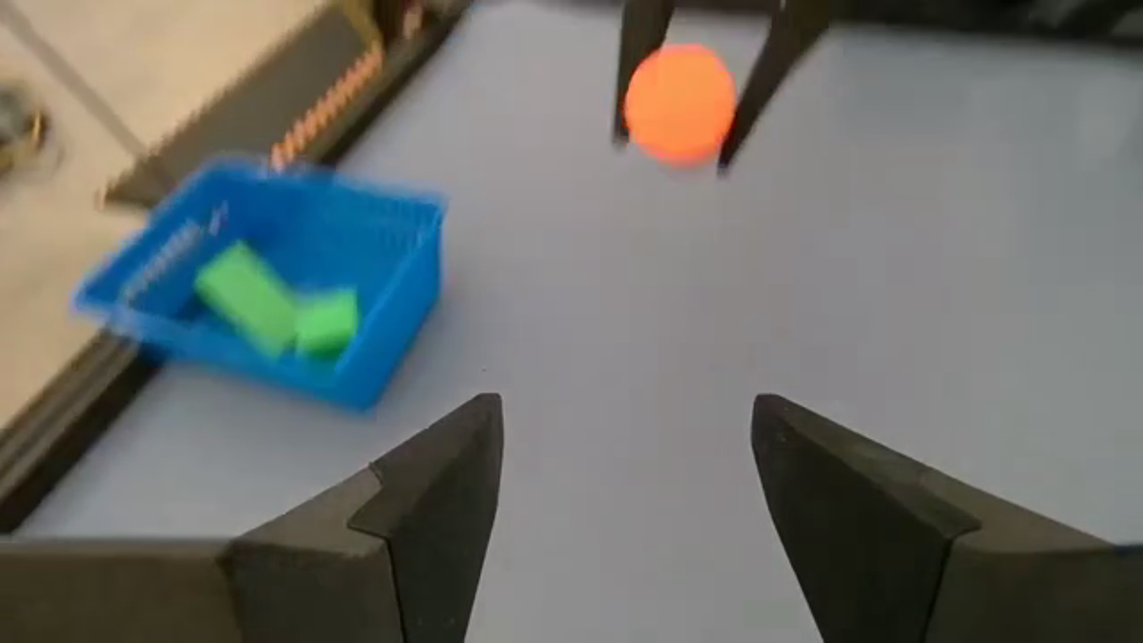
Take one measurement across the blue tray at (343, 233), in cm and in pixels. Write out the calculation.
True size: about 15.3 cm
Edge pixels: (145, 230), (428, 311)
Size in pixels = sqrt((428 - 145)^2 + (311 - 230)^2) = 294 px
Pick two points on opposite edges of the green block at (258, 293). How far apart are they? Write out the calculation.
True size: about 3.4 cm
Edge pixels: (230, 322), (276, 276)
Size in pixels = sqrt((276 - 230)^2 + (322 - 276)^2) = 65 px
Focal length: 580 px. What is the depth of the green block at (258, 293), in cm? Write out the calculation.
Distance from the camera = focal length * true size / size in pixels = 580 * 3.4 / 65 = 30.3 cm
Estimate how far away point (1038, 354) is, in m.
0.288
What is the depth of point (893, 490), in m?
0.068
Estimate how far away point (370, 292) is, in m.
0.337
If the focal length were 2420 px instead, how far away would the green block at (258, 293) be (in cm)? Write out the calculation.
Distance from the camera = focal length * true size / size in pixels = 2420 * 3.4 / 65 = 126.6 cm
